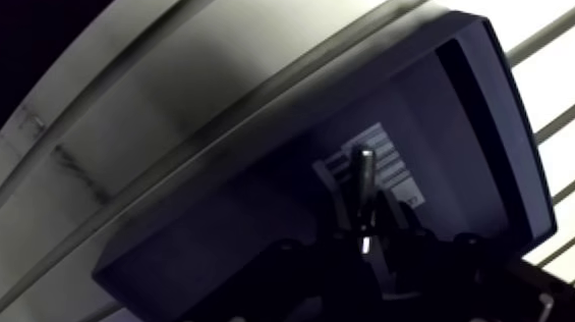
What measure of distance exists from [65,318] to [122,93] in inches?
6.90

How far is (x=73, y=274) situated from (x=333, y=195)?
0.166 meters

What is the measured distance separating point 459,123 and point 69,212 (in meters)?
0.204

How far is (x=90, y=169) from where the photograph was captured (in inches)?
7.01

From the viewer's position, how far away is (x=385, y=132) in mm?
168

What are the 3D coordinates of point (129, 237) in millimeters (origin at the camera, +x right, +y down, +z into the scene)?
(-75, 36, 172)

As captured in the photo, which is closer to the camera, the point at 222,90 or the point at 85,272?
the point at 222,90

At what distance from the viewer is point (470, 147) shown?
17.3cm

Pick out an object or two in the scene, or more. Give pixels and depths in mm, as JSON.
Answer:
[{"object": "white printed label", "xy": [386, 156], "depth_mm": 173}]

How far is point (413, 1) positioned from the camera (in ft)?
0.506

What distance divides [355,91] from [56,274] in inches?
8.22

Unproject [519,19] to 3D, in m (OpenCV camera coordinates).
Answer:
(0.109, -0.067, 0.152)

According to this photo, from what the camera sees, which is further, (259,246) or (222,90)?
(259,246)

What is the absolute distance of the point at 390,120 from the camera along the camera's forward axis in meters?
0.166

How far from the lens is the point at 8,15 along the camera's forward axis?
0.466 ft

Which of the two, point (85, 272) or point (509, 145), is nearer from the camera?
point (509, 145)

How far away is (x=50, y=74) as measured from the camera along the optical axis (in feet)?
0.513

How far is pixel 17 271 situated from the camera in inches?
8.16
